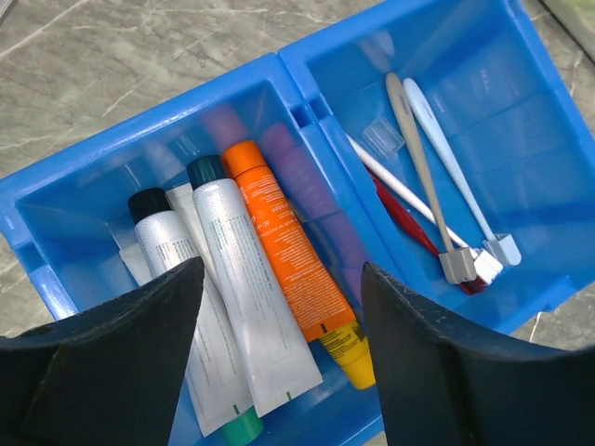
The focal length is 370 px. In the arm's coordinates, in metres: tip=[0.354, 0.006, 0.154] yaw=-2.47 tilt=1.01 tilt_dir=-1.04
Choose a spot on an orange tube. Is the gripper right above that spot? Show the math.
Orange tube: pixel (323, 313)
Spot straight below the gripper: (257, 267)
Gap right in the image: about 0.048 m
Gap up in the image: about -0.032 m
Image right, in the arm's axes = (cos(yaw), sin(yaw)) = (cos(-2.47), sin(-2.47)) = (-0.783, -0.622)
Image up, in the arm's axes = (-sin(yaw), cos(yaw)) = (0.622, -0.783)
Move = gap right * image right + gap up * image up = 0.048 * (-0.783, -0.622) + (-0.032) * (0.622, -0.783) = (-0.057, -0.005) m
Target = tip + move = (0.354, 0.006) + (-0.057, -0.005) = (0.297, 0.001) m
Distance to move = sqrt((-0.057)^2 + (-0.005)^2) = 0.057 m
Lined up (within 0.02 m)? 0.057 >= 0.02, so no
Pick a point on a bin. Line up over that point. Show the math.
Bin: pixel (517, 132)
Spot straight below the gripper: (257, 267)
Gap right in the image: about 0.176 m
Gap up in the image: about 0.095 m
Image right, in the arm's axes = (cos(yaw), sin(yaw)) = (cos(-2.47), sin(-2.47)) = (-0.783, -0.622)
Image up, in the arm's axes = (-sin(yaw), cos(yaw)) = (0.622, -0.783)
Move = gap right * image right + gap up * image up = 0.176 * (-0.783, -0.622) + 0.095 * (0.622, -0.783) = (-0.079, -0.184) m
Target = tip + move = (0.354, 0.006) + (-0.079, -0.184) = (0.275, -0.178) m
Distance to move = sqrt((-0.079)^2 + (-0.184)^2) = 0.200 m
Lined up before moving (within 0.02 m)? 0.200 >= 0.02, so no
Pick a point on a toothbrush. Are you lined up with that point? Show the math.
Toothbrush: pixel (500, 245)
Spot straight below the gripper: (257, 267)
Gap right in the image: about 0.206 m
Gap up in the image: about 0.019 m
Image right, in the arm's axes = (cos(yaw), sin(yaw)) = (cos(-2.47), sin(-2.47)) = (-0.783, -0.622)
Image up, in the arm's axes = (-sin(yaw), cos(yaw)) = (0.622, -0.783)
Move = gap right * image right + gap up * image up = 0.206 * (-0.783, -0.622) + 0.019 * (0.622, -0.783) = (-0.149, -0.143) m
Target = tip + move = (0.354, 0.006) + (-0.149, -0.143) = (0.205, -0.137) m
Distance to move = sqrt((-0.149)^2 + (-0.143)^2) = 0.207 m
Lined up (within 0.02 m)? 0.207 >= 0.02, so no
